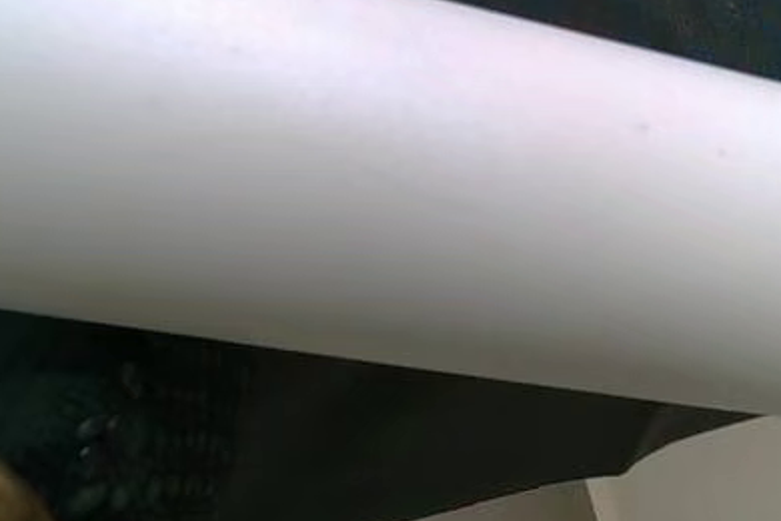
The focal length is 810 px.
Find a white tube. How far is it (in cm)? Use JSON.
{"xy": [103, 119], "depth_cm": 5.5}
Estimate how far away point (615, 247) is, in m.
0.06
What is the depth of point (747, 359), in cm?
6.1
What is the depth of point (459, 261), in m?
0.06
